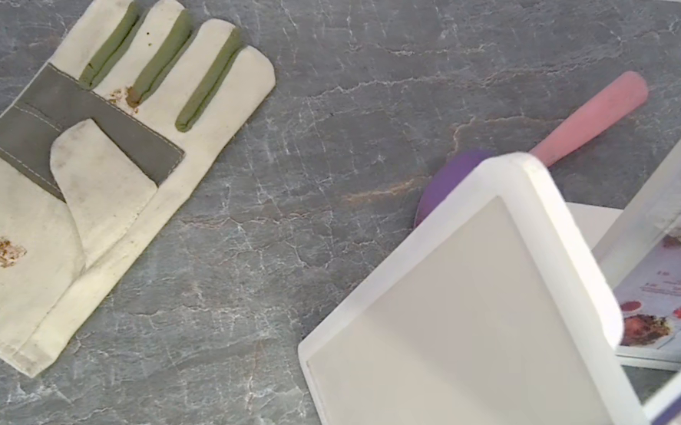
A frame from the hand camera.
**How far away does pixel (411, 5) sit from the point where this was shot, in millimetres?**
443 millimetres

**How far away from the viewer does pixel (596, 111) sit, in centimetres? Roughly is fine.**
39 centimetres

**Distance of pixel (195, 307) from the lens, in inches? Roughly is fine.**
13 inches

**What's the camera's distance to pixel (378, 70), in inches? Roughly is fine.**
16 inches

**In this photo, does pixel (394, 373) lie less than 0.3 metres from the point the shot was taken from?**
yes

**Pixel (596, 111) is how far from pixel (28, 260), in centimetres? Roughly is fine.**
40 centimetres

